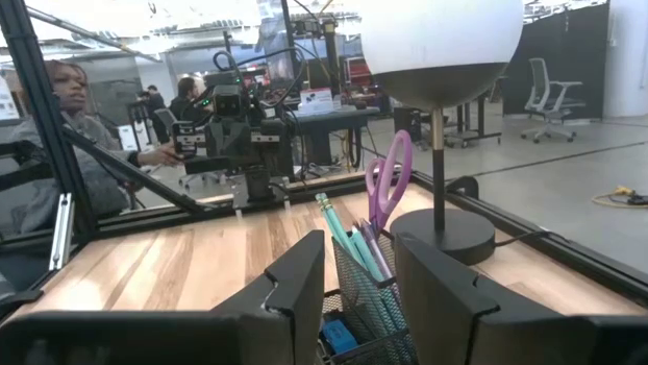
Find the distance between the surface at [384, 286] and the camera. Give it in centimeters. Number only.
27.5

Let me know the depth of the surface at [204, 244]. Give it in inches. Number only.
24.1

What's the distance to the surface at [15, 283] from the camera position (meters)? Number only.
0.568

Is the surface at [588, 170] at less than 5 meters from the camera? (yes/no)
yes

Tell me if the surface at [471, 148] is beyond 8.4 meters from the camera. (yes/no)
no

